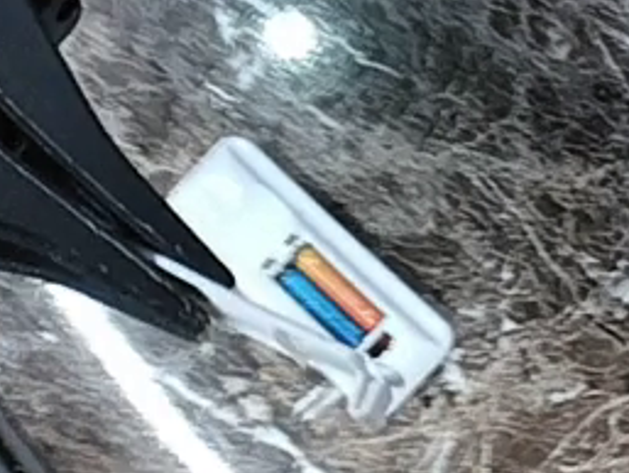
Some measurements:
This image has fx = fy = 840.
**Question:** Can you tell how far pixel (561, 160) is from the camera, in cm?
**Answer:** 34.6 cm

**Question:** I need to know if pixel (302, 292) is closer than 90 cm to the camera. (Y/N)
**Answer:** Y

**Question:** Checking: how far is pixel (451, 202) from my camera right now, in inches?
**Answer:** 13.9 in

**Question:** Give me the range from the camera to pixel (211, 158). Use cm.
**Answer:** 35.7 cm

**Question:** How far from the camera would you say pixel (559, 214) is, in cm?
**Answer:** 34.3 cm

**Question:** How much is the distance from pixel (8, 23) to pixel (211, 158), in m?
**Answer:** 0.226 m

